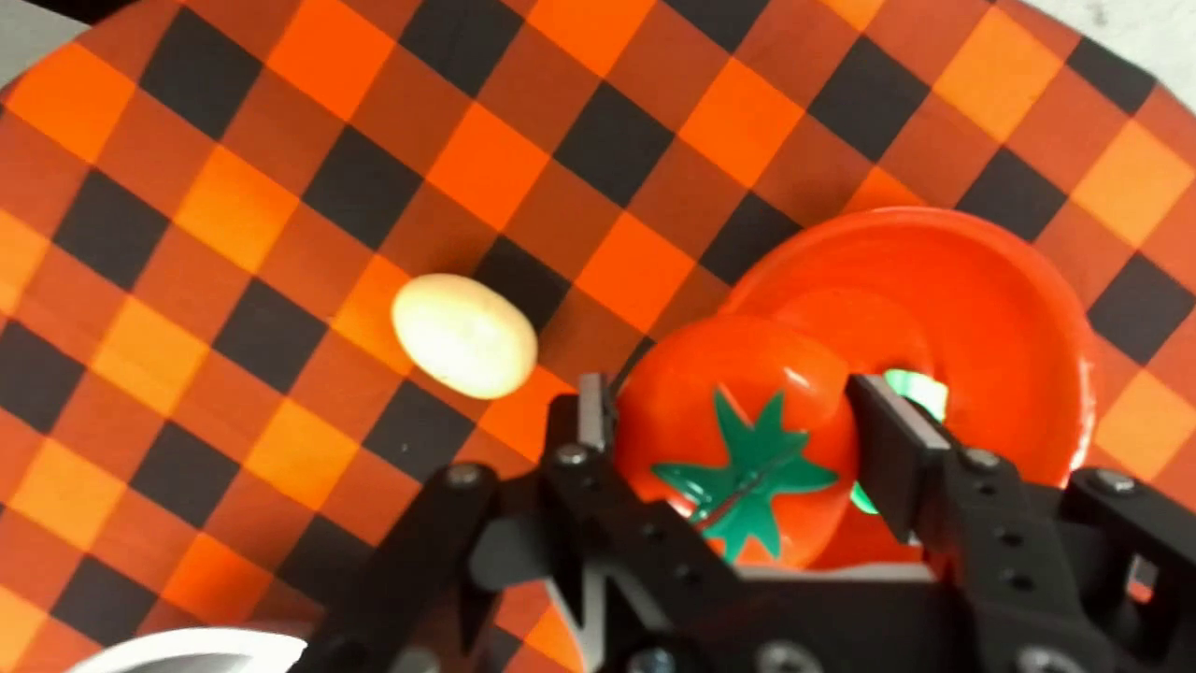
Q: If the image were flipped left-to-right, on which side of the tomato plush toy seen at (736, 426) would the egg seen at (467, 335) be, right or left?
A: Right.
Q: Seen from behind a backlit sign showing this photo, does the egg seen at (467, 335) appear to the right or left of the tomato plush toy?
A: Right.
